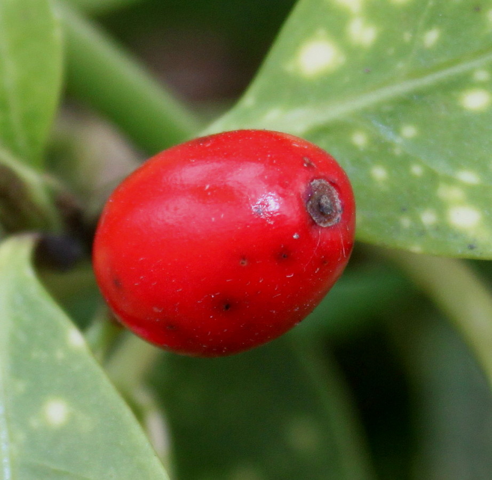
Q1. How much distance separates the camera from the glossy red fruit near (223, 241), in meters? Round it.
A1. About 0.06 m.

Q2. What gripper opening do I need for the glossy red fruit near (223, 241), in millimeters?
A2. About 13 mm.

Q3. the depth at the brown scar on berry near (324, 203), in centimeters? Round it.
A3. About 6 cm.

